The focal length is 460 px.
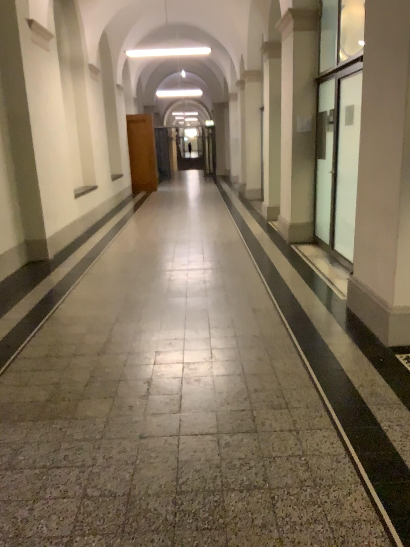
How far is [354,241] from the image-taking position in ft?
11.9

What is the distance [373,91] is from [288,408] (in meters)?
2.23

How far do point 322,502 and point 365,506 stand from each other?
17cm

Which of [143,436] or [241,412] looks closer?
[143,436]

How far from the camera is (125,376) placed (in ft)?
9.79

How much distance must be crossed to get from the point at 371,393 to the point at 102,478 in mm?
1562

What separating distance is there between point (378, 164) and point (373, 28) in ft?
2.95

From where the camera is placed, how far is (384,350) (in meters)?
3.14

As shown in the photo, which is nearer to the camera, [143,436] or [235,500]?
[235,500]

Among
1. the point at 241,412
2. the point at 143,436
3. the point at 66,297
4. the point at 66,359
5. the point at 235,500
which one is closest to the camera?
the point at 235,500

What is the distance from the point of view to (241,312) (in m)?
4.02

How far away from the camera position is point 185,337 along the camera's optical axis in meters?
3.54

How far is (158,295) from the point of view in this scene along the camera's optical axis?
4.55m

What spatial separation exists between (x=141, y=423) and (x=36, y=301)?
241 cm

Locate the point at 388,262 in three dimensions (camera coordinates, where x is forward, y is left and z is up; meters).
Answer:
(3.32, -1.33, 0.07)

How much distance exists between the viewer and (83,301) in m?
4.47

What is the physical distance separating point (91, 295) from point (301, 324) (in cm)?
215

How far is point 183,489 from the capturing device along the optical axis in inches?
78.3

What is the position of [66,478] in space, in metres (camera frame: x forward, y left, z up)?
(2.08, 0.64, -0.94)

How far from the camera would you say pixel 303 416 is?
2.48 meters

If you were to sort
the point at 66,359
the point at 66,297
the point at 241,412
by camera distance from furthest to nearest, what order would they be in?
the point at 66,297
the point at 66,359
the point at 241,412

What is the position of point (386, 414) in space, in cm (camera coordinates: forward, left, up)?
(244, -96, -76)

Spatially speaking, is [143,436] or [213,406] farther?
[213,406]
